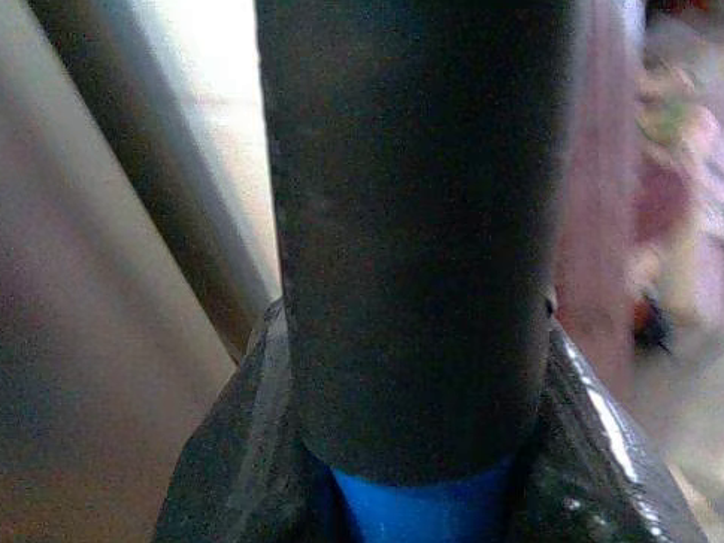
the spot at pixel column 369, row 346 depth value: 0.056 metres
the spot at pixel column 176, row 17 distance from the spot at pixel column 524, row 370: 0.503 metres
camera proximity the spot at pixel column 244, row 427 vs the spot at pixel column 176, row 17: the spot at pixel column 244, row 427
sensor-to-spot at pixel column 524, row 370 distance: 0.061 metres
